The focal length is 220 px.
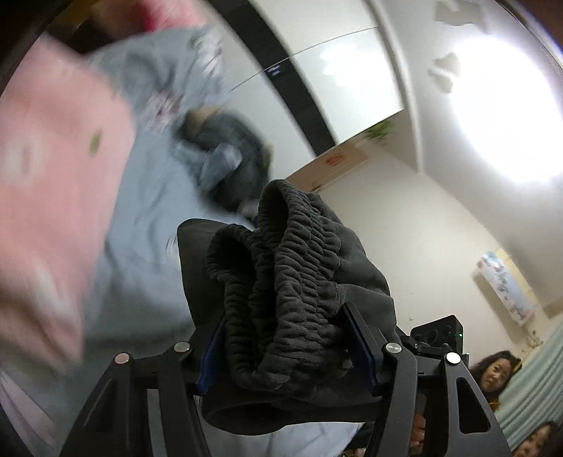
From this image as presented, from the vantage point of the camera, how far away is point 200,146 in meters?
0.49

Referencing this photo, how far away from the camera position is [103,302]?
15.5 centimetres

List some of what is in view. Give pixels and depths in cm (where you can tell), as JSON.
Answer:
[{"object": "blue bed sheet", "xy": [141, 246], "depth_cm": 25.1}, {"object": "pink fluffy blanket", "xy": [46, 197]}]

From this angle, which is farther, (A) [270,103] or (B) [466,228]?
(B) [466,228]

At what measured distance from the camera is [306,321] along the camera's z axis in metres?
0.09

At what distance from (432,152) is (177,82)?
8.926ft

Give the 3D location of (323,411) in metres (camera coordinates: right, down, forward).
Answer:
(0.025, 0.109, 0.107)

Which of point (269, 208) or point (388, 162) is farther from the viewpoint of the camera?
point (388, 162)

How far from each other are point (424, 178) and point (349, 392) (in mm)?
3093

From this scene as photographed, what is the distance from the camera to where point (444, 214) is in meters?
2.05

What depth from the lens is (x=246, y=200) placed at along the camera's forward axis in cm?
48.7

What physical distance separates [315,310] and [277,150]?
6.350ft

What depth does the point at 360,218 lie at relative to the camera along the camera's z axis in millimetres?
2606

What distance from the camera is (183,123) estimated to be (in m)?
0.52

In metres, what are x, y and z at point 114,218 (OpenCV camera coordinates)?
(-0.223, -0.032, 0.218)

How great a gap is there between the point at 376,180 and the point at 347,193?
18.28 inches

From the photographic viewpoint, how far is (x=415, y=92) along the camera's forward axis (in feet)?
5.06

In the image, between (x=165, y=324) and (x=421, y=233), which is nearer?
(x=165, y=324)
